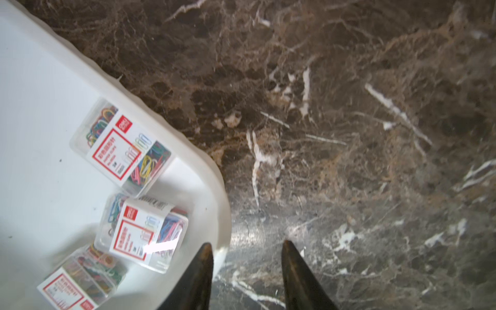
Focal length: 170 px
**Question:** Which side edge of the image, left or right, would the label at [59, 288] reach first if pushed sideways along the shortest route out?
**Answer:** Left

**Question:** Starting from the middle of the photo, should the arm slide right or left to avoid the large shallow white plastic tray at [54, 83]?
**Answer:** Right

